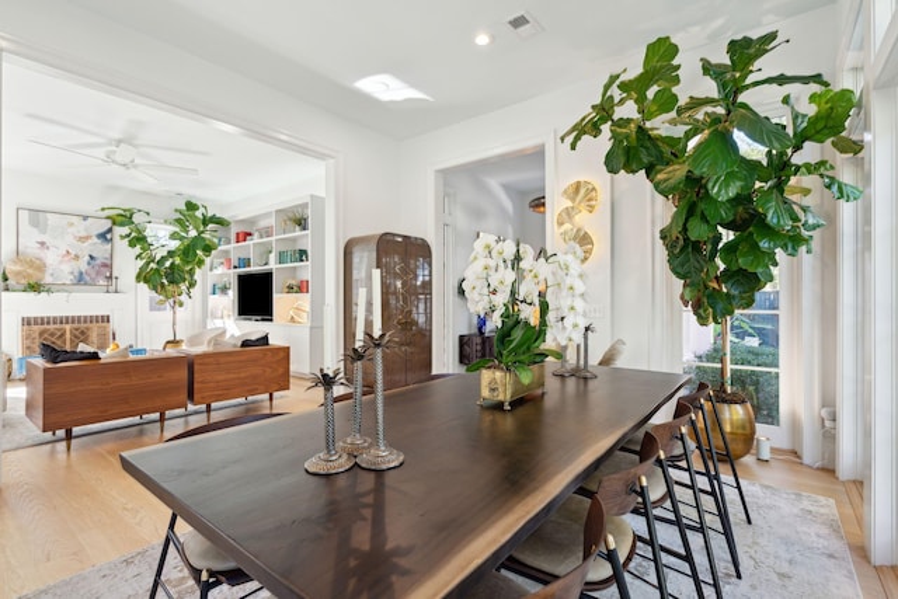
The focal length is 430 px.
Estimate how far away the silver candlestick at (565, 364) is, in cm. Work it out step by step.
Edges: (577, 344), (562, 377)
Real span: about 19.1 cm
Span in the image = sqrt((577 - 562)^2 + (377 - 344)^2) = 36 px
Distance from the camera = focal length * real span / span in the image = 430 * 19.1 / 36 = 228.1 cm
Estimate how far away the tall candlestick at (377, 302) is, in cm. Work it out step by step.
Edges: (377, 268), (377, 336)
Real span: about 15.9 cm
Span in the image = 336 - 268 = 68 px
Distance from the camera = focal length * real span / span in the image = 430 * 15.9 / 68 = 100.5 cm
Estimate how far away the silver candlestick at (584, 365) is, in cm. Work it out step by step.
Edges: (586, 325), (590, 379)
Real span: about 27.8 cm
Span in the image = sqrt((590 - 586)^2 + (379 - 325)^2) = 54 px
Distance from the camera = focal length * real span / span in the image = 430 * 27.8 / 54 = 221.4 cm
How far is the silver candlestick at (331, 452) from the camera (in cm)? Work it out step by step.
Edges: (332, 369), (328, 475)
Real span: about 24.7 cm
Span in the image = sqrt((332 - 328)^2 + (475 - 369)^2) = 106 px
Distance from the camera = focal length * real span / span in the image = 430 * 24.7 / 106 = 100.2 cm
